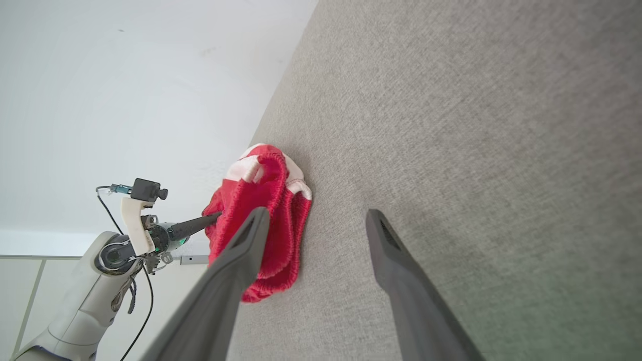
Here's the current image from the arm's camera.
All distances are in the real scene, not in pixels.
For the log: distance between the spot at column 281, row 166 and the spot at column 249, row 104? 0.536 metres
What is the true 3D distance from the spot at column 577, row 294 to the spot at column 542, row 147? 0.044 metres
what depth is the spot at column 281, row 166 at 0.178 metres
What's the camera depth reading for the spot at column 249, row 104? 0.653 metres
